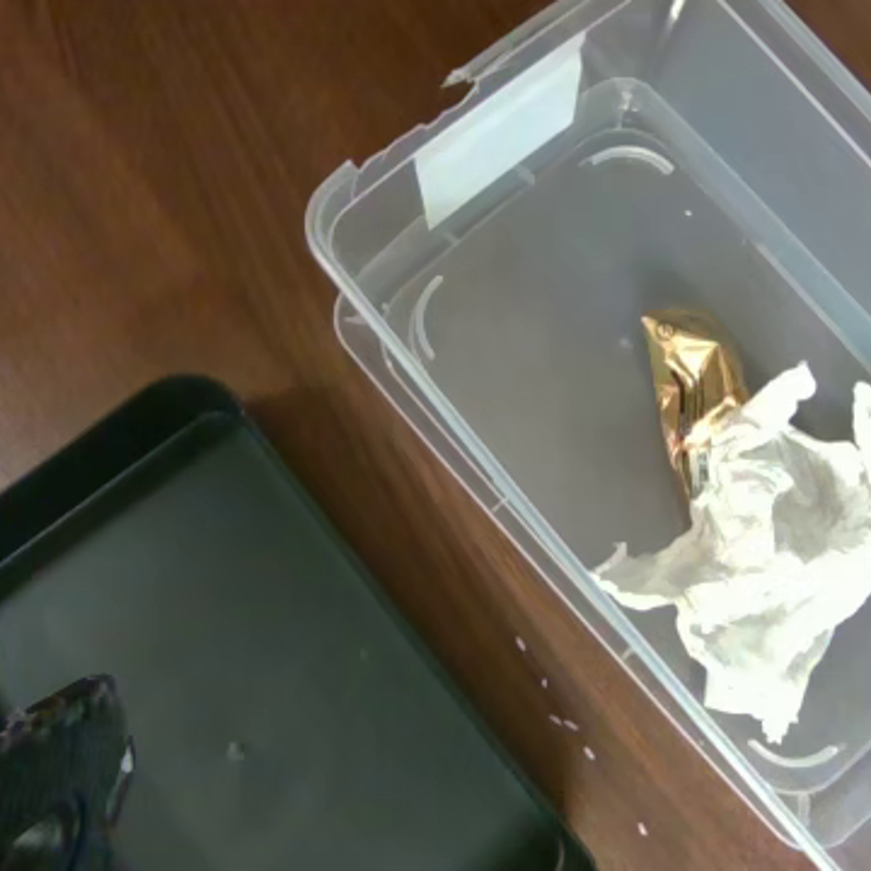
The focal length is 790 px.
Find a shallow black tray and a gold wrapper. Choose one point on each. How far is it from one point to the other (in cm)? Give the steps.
Shallow black tray: at (153, 567), depth ≈ 33.6 cm
Gold wrapper: at (695, 366), depth ≈ 33.1 cm
Offset across the image ≈ 24.6 cm
Depth offset = 33.6 − 33.1 = 0.5 cm
Straight-line distance = √(offset across the image² + depth offset²) = √(24.6² + 0.5²) = 24.6 cm
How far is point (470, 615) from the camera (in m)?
0.34
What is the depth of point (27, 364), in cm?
34.5
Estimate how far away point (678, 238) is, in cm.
36.8
